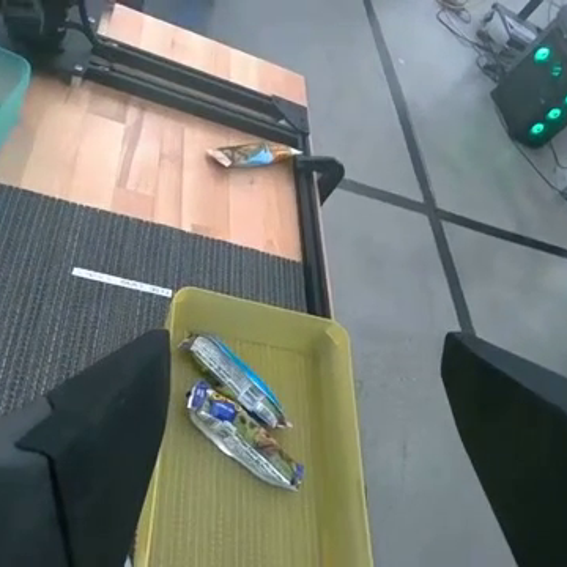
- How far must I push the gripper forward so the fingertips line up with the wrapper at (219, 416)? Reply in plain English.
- Approximately 29.0 centimetres.
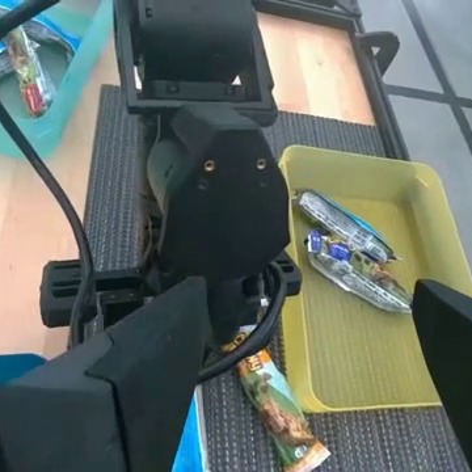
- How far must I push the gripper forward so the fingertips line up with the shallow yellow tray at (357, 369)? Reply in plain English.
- Approximately 23.5 centimetres.
